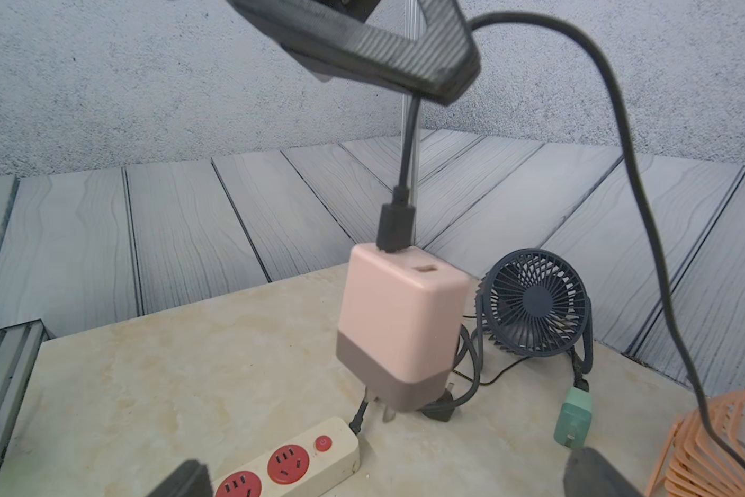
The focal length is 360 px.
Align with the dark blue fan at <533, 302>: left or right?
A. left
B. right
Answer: B. right
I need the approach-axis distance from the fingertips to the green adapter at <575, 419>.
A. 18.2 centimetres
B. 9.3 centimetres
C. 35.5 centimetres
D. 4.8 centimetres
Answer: A. 18.2 centimetres
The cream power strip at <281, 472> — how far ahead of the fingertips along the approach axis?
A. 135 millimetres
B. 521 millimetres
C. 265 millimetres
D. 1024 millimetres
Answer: A. 135 millimetres
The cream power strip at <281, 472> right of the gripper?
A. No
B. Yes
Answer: A. No
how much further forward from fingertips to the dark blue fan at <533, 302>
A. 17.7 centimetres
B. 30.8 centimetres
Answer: B. 30.8 centimetres
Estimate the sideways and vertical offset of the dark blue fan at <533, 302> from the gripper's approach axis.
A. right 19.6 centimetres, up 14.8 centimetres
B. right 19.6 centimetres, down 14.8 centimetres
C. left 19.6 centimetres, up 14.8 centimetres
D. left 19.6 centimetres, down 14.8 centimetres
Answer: B. right 19.6 centimetres, down 14.8 centimetres
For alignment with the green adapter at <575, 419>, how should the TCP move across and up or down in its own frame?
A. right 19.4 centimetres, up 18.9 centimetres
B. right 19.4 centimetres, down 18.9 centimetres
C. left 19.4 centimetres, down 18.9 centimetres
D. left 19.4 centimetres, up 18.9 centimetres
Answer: B. right 19.4 centimetres, down 18.9 centimetres
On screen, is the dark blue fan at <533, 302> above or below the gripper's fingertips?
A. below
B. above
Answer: B. above
